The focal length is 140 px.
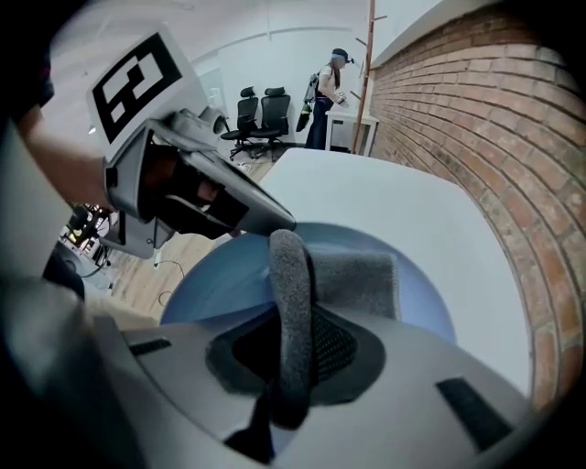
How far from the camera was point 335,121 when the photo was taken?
1.363 m

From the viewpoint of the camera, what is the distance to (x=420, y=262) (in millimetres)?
147

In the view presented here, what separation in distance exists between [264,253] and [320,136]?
6.666 ft

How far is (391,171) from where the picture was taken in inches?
11.94

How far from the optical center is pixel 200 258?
3.250ft

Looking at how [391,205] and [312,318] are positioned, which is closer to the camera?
[312,318]

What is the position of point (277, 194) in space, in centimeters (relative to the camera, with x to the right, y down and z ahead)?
(-3.6, -6.7, 24.2)

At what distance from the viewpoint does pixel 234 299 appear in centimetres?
12.3

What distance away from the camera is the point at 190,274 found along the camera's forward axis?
107mm

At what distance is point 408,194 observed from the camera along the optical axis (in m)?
0.241

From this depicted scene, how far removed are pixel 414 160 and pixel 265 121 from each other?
2241 millimetres

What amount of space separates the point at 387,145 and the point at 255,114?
2.246m

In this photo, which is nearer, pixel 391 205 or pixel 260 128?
pixel 391 205

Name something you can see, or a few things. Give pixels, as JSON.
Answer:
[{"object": "grey cloth", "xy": [358, 284]}, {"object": "brick wall", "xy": [475, 120]}]

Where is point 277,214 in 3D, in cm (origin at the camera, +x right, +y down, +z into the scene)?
(-1.7, -1.4, 11.2)

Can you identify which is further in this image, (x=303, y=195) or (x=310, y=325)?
(x=303, y=195)

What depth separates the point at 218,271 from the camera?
0.123 m

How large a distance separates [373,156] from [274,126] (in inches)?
62.72
